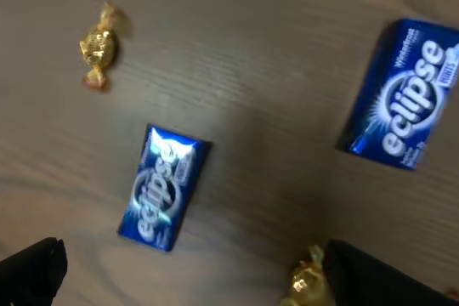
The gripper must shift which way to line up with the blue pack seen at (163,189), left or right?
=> Left
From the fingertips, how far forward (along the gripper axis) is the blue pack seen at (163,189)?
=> 7.4 cm
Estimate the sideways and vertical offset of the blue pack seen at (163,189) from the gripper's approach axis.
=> Left by 2.3 cm and down by 3.0 cm
